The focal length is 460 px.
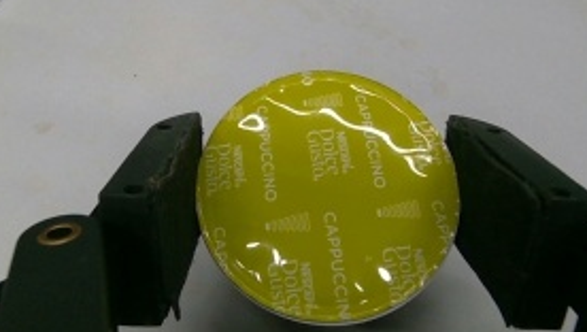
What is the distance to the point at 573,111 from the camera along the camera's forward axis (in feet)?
0.527

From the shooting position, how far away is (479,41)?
17.7 cm

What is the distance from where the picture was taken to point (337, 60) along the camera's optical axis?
166 mm

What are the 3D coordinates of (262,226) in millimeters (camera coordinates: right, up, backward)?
(-6, -11, -87)

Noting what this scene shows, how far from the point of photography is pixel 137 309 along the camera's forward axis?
2.95 inches

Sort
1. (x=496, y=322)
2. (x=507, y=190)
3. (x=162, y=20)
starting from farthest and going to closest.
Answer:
1. (x=162, y=20)
2. (x=496, y=322)
3. (x=507, y=190)

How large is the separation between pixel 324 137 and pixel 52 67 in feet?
0.380

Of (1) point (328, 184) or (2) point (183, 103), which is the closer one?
(1) point (328, 184)

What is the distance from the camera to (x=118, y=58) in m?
0.161

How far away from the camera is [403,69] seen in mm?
166

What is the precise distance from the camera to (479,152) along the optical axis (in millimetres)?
87

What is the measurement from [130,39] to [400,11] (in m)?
0.106

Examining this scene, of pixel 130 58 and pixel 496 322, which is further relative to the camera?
pixel 130 58

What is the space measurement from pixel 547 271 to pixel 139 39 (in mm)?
148

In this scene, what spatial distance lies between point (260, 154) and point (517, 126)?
10.5cm

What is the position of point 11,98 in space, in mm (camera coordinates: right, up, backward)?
(-93, 22, -149)

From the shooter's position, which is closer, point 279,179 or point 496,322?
point 279,179

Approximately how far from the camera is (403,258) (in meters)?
0.084

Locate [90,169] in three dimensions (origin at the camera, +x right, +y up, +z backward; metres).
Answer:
(-0.060, -0.001, -0.136)

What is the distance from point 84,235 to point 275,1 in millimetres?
141

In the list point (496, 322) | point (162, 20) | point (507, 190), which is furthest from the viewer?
point (162, 20)

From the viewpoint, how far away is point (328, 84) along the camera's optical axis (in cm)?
9.3
